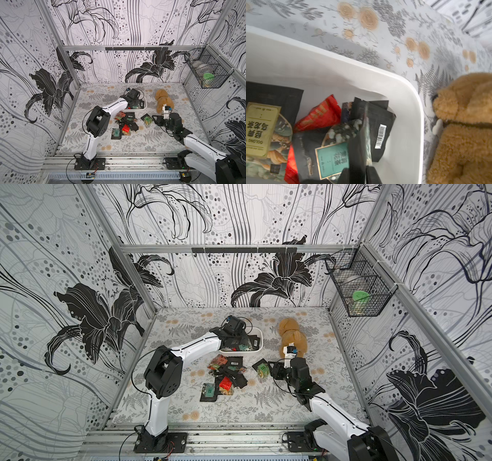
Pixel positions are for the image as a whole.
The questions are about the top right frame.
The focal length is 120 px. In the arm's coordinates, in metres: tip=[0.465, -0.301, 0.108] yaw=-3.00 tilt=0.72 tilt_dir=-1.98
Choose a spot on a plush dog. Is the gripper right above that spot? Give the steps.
Plush dog: at (474, 137)
Spot straight below the gripper: (357, 172)
Error right in the image ≈ 0.237 m
Error up in the image ≈ 0.010 m
Image right, in the arm's axes = (cos(yaw), sin(yaw)) = (cos(-3.00), sin(-3.00)) = (-0.990, -0.141)
Image up, in the arm's axes = (-sin(yaw), cos(yaw)) = (0.141, -0.990)
Move = error right × image right + error up × image up = 0.237 × (-0.990, -0.141) + 0.010 × (0.141, -0.990) = (-0.233, -0.043) m
New position = tip + move = (0.465, -0.301) + (-0.233, -0.043) = (0.232, -0.344) m
Distance to move = √((-0.233)² + (-0.043)²) = 0.237 m
Lined up (within 0.02 m)? 0.237 ≥ 0.02, so no
